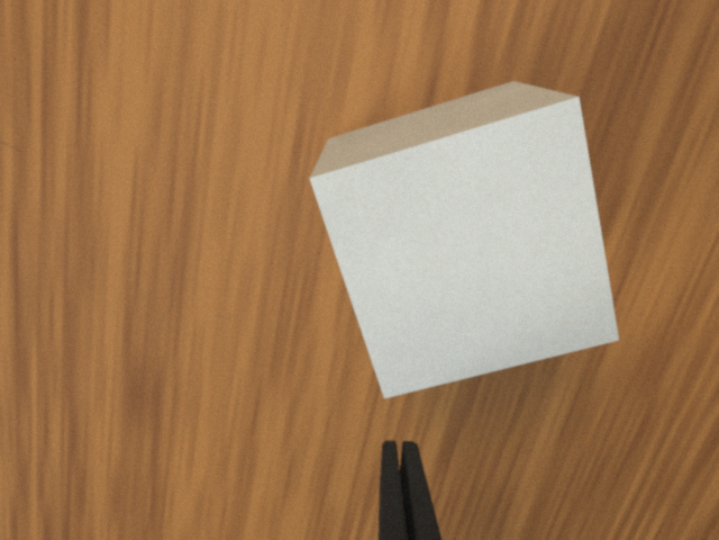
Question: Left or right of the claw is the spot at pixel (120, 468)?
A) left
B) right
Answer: A

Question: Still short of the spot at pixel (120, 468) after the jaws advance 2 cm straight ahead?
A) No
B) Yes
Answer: B

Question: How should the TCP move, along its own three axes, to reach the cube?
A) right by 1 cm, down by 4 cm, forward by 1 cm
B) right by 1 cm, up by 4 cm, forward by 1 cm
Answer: B

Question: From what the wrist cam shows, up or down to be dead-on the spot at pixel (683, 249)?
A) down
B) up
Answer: B

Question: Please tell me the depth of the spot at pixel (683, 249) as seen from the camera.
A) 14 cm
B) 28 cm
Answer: A

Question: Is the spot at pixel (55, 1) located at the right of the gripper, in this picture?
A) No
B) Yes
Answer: A

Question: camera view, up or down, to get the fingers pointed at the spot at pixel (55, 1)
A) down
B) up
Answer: B

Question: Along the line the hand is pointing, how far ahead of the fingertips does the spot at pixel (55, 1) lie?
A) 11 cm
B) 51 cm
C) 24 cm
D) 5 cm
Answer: D

